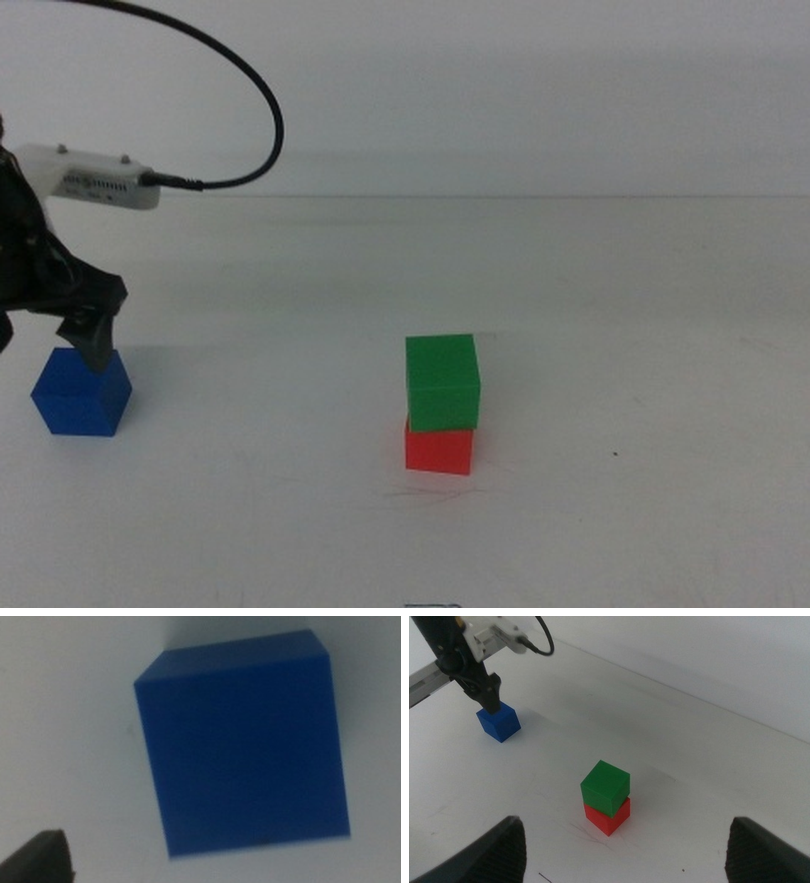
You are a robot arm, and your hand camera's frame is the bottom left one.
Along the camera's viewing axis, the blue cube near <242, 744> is 14.4 cm out.
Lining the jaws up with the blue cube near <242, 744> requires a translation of 0.1 cm left and 1.3 cm up.
